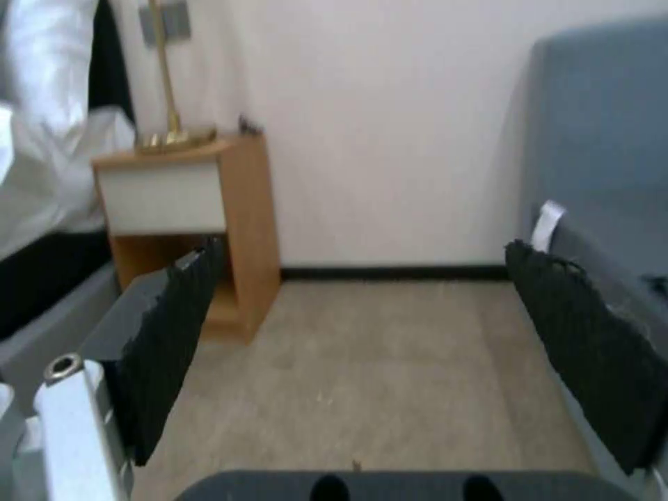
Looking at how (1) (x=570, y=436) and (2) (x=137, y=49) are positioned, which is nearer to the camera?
(1) (x=570, y=436)

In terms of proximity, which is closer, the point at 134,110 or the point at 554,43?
the point at 554,43

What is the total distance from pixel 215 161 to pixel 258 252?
0.30m

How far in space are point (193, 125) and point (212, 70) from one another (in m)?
0.16

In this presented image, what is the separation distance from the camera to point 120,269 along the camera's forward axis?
1.01 meters

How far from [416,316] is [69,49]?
3.987ft

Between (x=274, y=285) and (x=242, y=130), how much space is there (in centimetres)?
41.6

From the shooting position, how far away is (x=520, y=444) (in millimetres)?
675

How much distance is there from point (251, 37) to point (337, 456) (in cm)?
97.1

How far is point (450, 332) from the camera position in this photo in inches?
38.13

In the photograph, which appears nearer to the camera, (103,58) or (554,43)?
(554,43)

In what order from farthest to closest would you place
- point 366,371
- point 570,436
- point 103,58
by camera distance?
point 103,58 > point 366,371 > point 570,436

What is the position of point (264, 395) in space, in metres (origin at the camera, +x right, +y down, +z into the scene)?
(-0.176, 0.271, 0.848)

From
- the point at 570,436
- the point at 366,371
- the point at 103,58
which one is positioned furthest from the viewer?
the point at 103,58

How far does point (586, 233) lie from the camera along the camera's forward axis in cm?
60.8

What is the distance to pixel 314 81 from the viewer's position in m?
1.09

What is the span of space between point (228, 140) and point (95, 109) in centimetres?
48.5

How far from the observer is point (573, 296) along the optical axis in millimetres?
90

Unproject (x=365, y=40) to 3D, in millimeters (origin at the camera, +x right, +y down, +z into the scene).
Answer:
(95, -487, 1036)

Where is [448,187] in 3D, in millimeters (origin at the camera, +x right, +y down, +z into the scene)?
(372, -158, 1106)

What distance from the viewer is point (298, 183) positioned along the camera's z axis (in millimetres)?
1195

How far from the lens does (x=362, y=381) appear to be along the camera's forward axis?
2.806ft

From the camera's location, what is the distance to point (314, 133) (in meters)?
1.14
